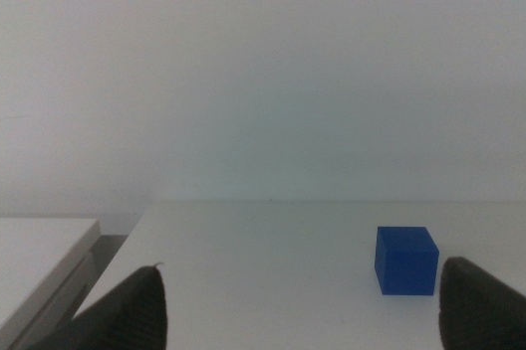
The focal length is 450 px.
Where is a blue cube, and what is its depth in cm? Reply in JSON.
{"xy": [405, 260], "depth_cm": 43.4}
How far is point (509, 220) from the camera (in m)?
0.597
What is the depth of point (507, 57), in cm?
58.0
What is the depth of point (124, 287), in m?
0.103
